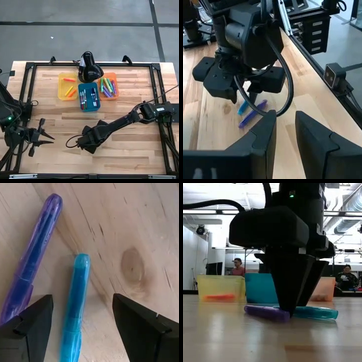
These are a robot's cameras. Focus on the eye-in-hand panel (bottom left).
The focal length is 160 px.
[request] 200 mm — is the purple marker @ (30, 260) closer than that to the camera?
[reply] Yes
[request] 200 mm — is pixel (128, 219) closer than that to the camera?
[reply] Yes
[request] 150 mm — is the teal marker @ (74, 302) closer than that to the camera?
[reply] Yes
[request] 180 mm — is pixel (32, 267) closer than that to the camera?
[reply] Yes
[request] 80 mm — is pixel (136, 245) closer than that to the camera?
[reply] No
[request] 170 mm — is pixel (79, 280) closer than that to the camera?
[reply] Yes
